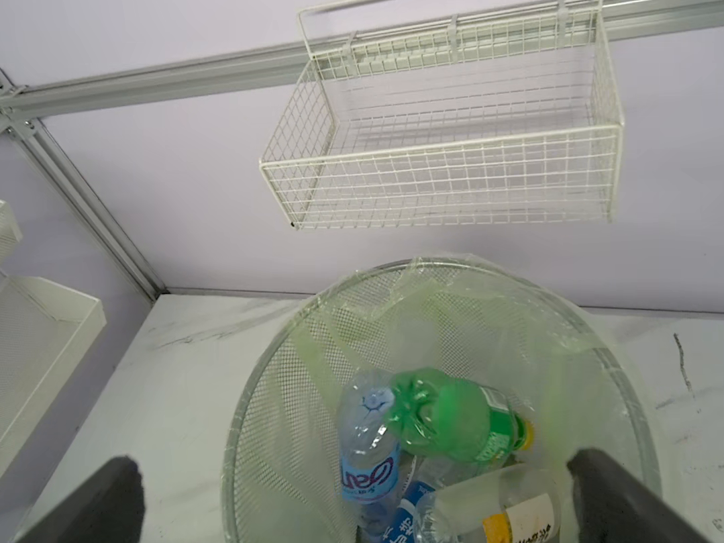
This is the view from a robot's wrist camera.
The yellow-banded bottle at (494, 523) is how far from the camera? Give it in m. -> 0.37m
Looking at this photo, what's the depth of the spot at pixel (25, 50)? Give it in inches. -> 22in
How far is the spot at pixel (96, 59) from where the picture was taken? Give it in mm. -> 534mm
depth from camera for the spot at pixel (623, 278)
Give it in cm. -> 60cm
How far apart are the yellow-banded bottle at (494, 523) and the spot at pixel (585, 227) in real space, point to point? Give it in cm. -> 34cm
